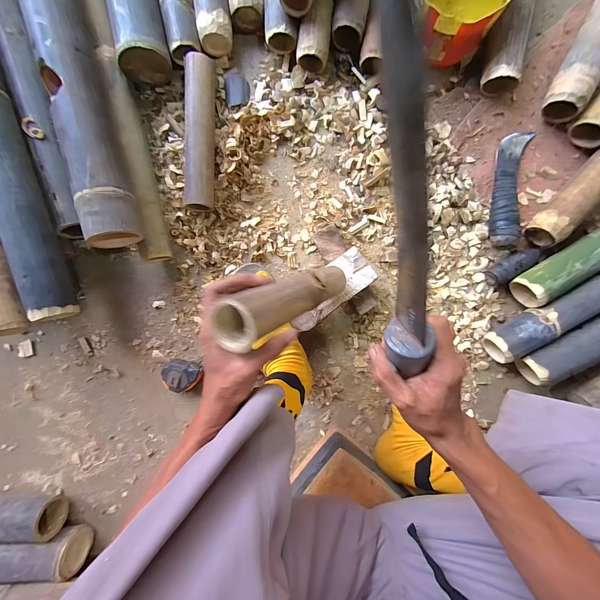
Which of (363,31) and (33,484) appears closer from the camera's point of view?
(363,31)

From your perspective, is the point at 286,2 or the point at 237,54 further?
the point at 237,54

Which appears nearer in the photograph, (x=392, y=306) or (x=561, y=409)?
(x=561, y=409)

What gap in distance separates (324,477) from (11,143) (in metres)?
0.680

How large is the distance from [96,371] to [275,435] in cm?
45.7

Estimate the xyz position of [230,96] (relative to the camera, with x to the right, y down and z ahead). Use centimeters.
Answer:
(-12.2, -35.4, 50.0)

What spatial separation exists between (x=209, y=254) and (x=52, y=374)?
38.4 centimetres

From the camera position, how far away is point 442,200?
501 millimetres

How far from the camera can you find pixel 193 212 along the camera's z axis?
0.506 m

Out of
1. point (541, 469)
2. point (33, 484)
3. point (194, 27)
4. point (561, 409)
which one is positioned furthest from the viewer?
point (33, 484)

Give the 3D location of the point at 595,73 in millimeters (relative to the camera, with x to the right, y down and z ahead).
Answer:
(440, -336, 427)

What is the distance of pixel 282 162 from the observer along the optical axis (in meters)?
0.517

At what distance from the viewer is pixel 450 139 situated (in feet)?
1.647

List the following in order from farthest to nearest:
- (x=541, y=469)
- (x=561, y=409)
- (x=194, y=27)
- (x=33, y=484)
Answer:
1. (x=33, y=484)
2. (x=194, y=27)
3. (x=561, y=409)
4. (x=541, y=469)

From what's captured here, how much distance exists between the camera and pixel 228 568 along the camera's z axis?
0.156m

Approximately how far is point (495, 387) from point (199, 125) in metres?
0.685

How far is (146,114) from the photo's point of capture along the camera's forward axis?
0.503 meters

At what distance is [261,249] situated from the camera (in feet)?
1.729

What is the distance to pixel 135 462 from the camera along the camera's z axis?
56.9cm

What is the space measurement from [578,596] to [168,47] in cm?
80.7

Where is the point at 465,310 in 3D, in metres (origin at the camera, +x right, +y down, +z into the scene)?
(0.300, 0.020, 0.520)

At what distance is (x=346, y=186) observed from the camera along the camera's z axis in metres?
0.516

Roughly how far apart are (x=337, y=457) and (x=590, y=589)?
285 mm
